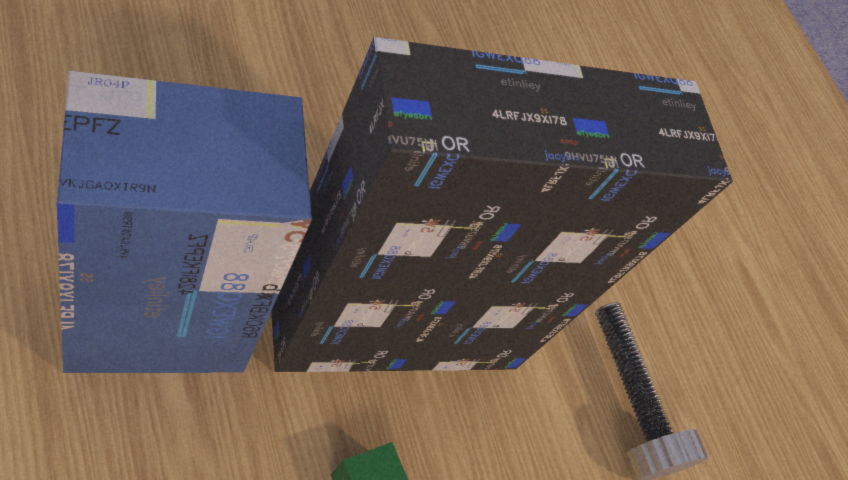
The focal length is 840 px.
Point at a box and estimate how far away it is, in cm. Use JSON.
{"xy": [174, 222], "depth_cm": 34.3}
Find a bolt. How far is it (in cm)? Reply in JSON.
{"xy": [644, 402], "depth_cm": 55.1}
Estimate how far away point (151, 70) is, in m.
0.587
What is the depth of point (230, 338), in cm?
45.3
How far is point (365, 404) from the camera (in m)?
0.517
